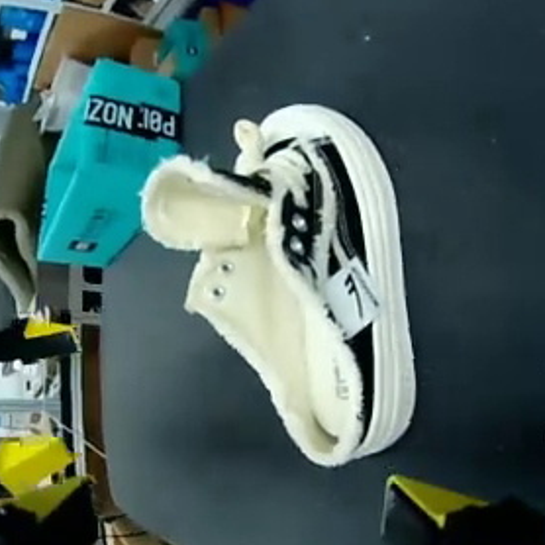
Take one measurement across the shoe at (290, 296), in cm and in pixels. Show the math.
Actual span ≈ 13.0 cm
Edges: (219, 334), (401, 237)
Span in pixels = √((401 - 219)² + (334 - 237)²) = 206 px
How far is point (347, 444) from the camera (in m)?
0.223
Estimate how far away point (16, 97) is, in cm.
287.5
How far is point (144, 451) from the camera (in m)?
0.595
